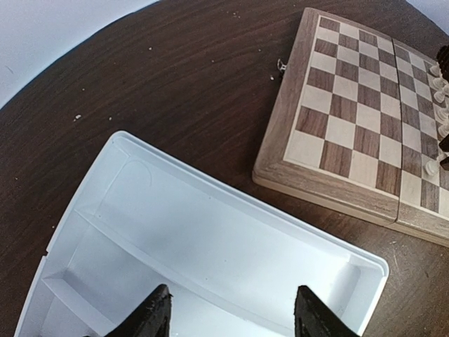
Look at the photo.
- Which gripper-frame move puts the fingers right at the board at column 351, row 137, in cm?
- 11.5 centimeters to the right, then 3.5 centimeters up, then 14.3 centimeters forward
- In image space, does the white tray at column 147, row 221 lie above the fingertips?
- Yes
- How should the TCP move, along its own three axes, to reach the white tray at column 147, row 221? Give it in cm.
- 8.0 centimeters to the left, then 3.9 centimeters down, then 10.9 centimeters forward
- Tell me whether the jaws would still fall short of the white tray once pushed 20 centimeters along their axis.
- No
